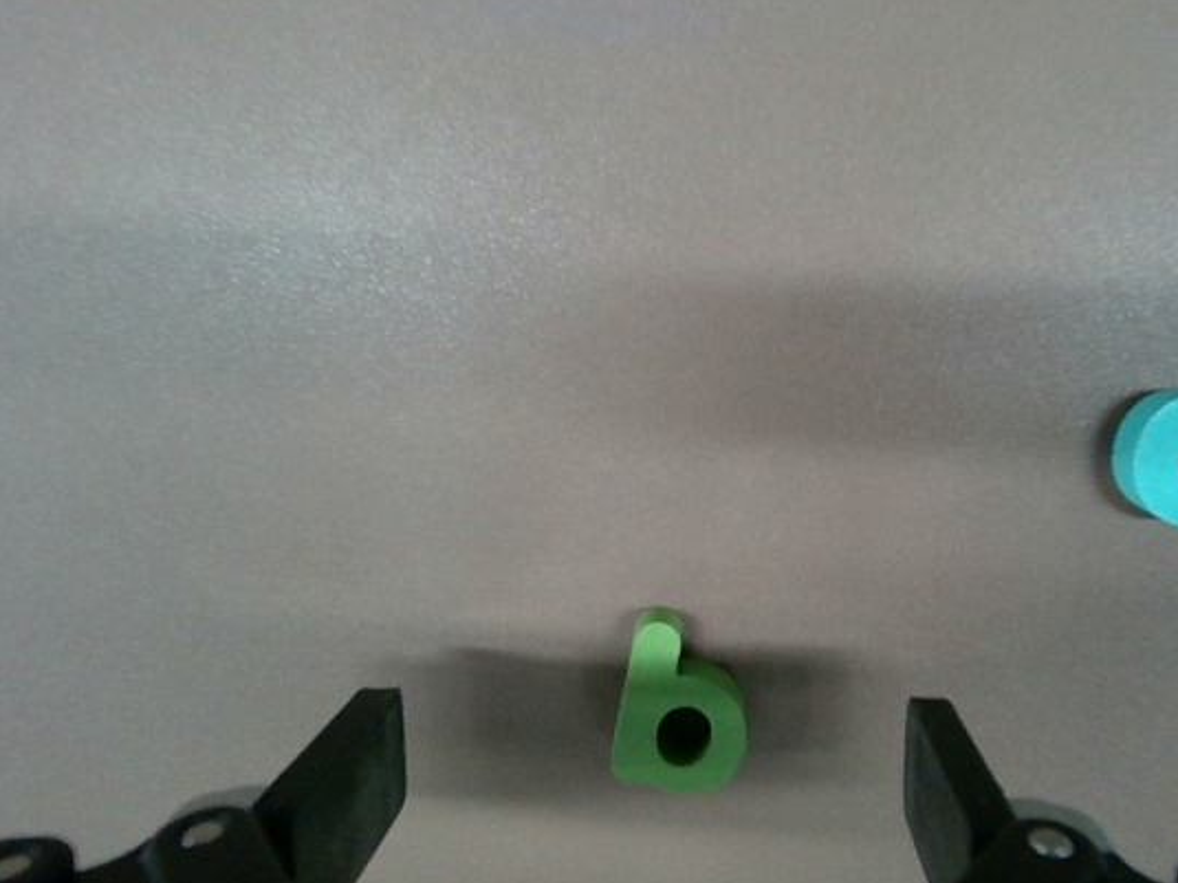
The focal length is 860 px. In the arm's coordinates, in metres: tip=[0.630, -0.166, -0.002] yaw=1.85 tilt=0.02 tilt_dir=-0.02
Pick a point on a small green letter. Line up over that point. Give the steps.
Small green letter: pixel (681, 734)
Spot straight below the gripper: (655, 737)
Offset right in the image ≈ 0.005 m
Offset up in the image ≈ -0.001 m
Image right, in the arm's axes = (cos(yaw), sin(yaw)) = (cos(1.85), sin(1.85)) = (-0.276, 0.961)
Image up, in the arm's axes = (-sin(yaw), cos(yaw)) = (-0.961, -0.276)
Move = offset right × image right + offset up × image up = 0.005 × (-0.276, 0.961) + (-0.001) × (-0.961, -0.276) = (0.000, 0.005) m
Goal = tip + move = (0.630, -0.166) + (0.000, 0.005) = (0.630, -0.161) m
Length of the move = √(0.000² + 0.005²) = 0.005 m
Lined up to begin with (within 0.02 m)? 0.005 < 0.02, so yes
